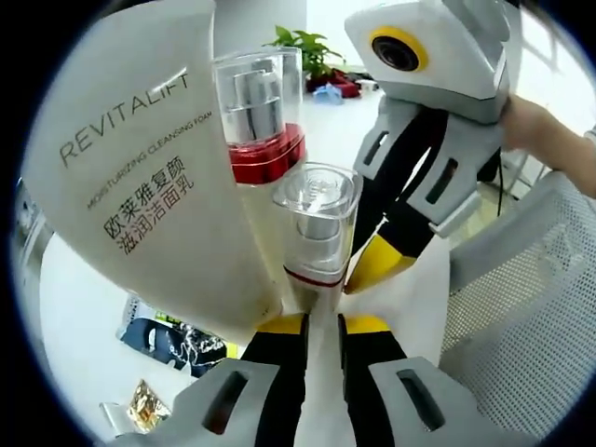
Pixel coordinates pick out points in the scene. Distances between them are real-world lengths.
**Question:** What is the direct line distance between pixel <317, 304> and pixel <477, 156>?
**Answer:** Approximately 0.112 m.

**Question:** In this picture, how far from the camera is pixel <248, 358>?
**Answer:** Approximately 0.065 m.

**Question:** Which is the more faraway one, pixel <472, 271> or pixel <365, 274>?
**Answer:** Pixel <472, 271>.

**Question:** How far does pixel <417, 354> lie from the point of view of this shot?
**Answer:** Approximately 0.123 m.

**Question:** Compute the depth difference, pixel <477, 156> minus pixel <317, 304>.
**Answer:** Approximately -0.037 m.

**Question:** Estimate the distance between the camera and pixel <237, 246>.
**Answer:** Approximately 0.061 m.

